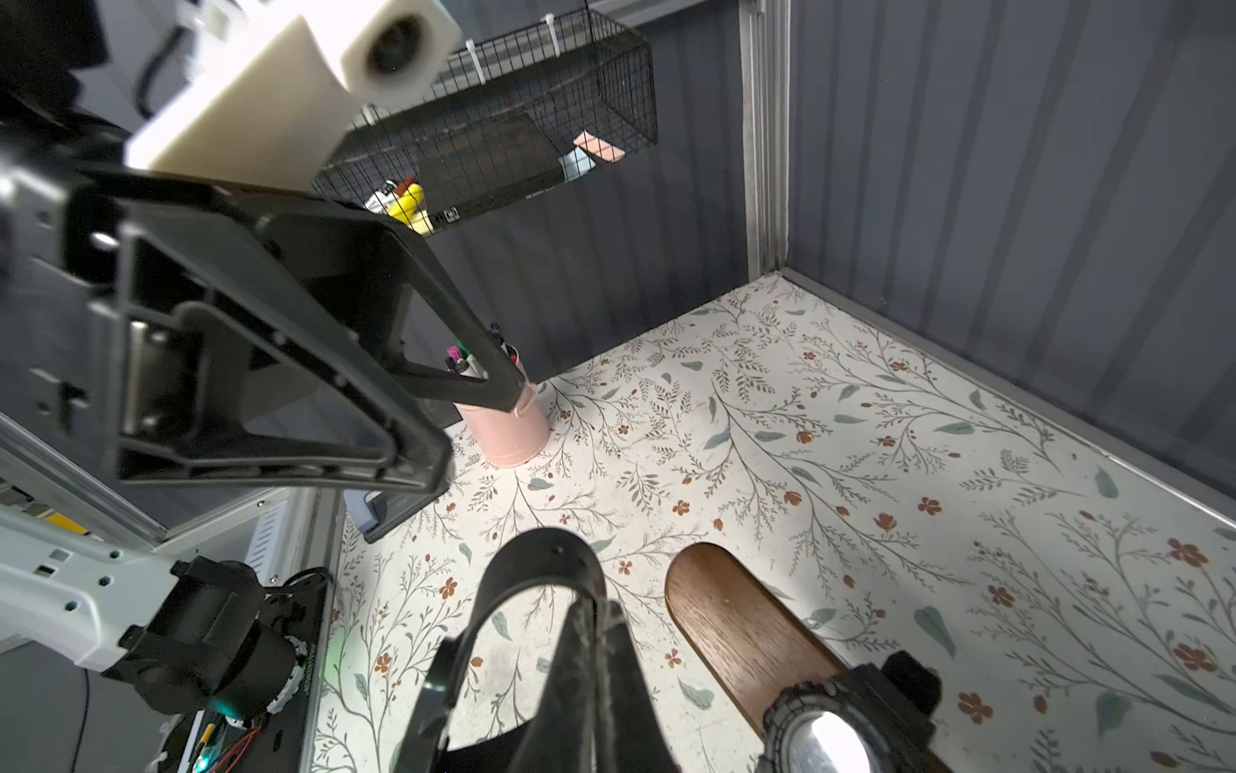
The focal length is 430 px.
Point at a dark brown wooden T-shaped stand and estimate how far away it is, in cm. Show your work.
Pixel: (761, 653)
Edge pixels: (701, 660), (777, 600)
Size in the image = √((777 - 701)² + (660 - 600)²) = 97 px
Real size ≈ 4.6 cm
Distance from the camera = focal length · real size / size in the image = 430 · 4.6 / 97 = 20.4 cm
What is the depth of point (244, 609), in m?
0.350
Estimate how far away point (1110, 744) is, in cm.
25.4
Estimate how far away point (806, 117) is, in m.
0.584
